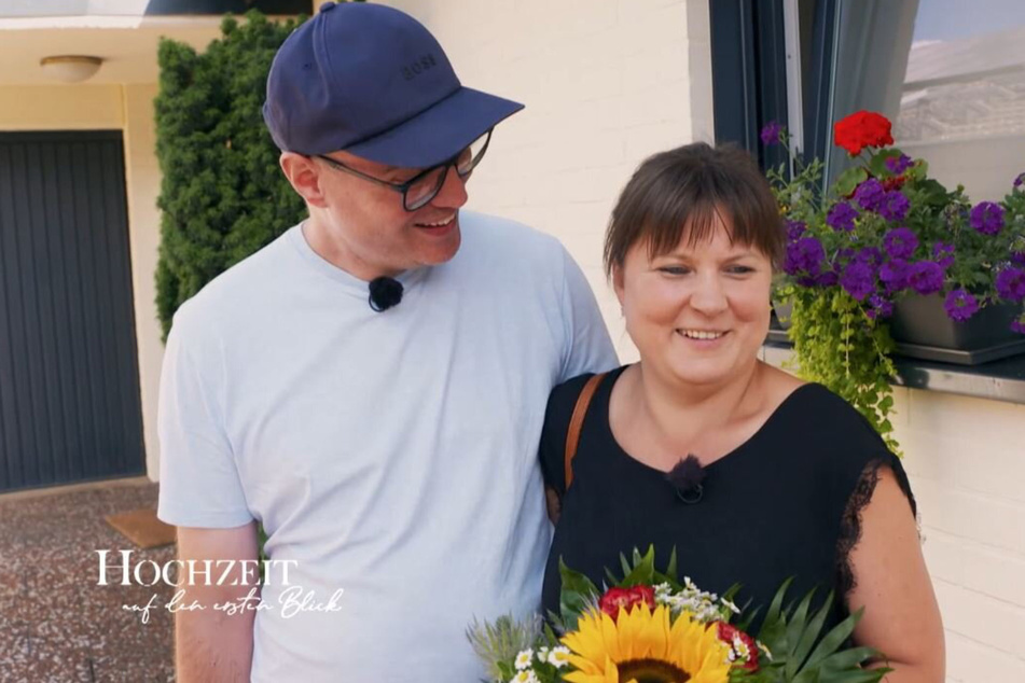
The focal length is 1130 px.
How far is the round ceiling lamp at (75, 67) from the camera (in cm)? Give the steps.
Endpoints: (40, 65), (102, 65)
Real size ~ 37.6 cm
Size in pixels = 102 - 40 = 62 px
Distance from the camera = focal length * real size / size in pixels = 1130 * 37.6 / 62 = 685.3 cm
